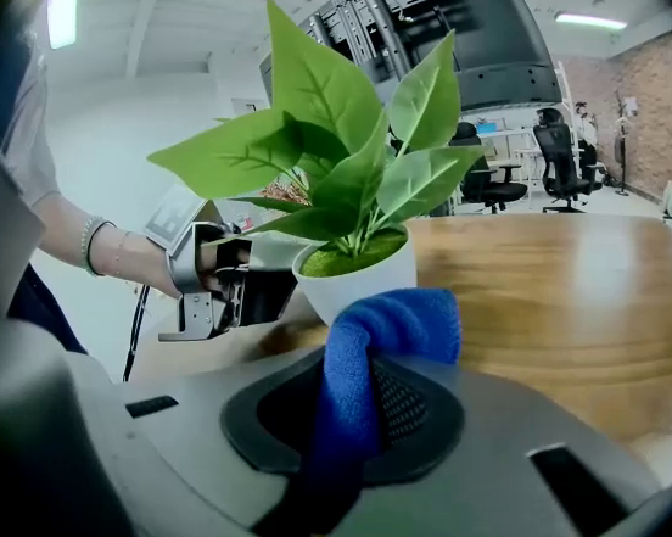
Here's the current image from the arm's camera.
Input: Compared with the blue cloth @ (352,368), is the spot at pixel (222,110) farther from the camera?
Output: yes
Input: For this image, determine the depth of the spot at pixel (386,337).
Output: About 10.0 centimeters from the camera.
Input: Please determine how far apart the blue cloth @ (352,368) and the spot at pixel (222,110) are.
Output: They're about 230.6 centimeters apart.
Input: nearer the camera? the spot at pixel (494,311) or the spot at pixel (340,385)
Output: the spot at pixel (340,385)
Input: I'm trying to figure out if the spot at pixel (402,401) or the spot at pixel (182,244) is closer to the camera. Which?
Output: It's the spot at pixel (402,401).
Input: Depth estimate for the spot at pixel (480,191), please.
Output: Maybe 126.5 centimeters.
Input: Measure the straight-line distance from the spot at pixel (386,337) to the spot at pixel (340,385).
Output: Around 3.7 centimeters.
